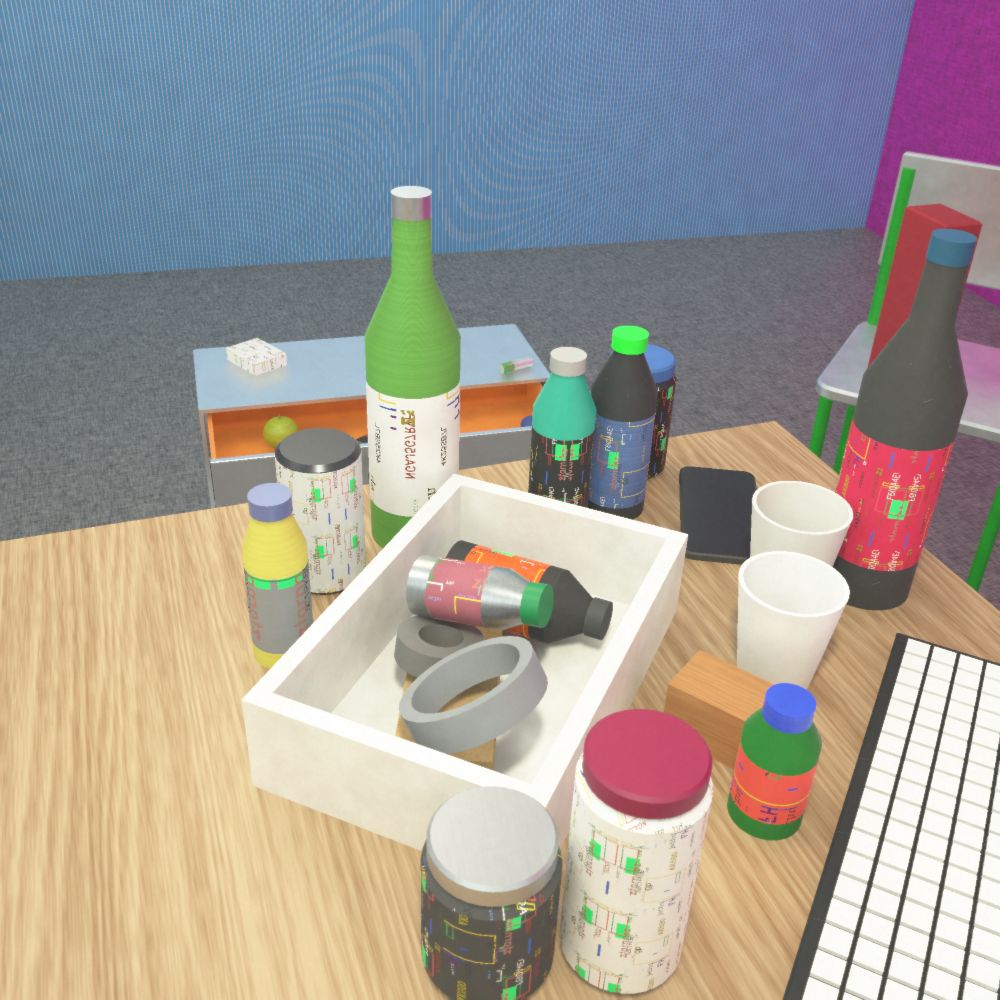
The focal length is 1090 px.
I need to know which of the bottle at [623, 426] and the point at [419, 641] is farther from the camera. Reply in plain English.
Farther: the bottle at [623, 426]

What is the true 3D distance from the can at [326, 503] to the bottle at [623, 426]? A rough figure will do. Reply in plain English.
Somewhere around 267 mm.

How much distance separates the camera from the can at [326, 503]? A rough figure will do. Reply in plain English.
About 828 mm.

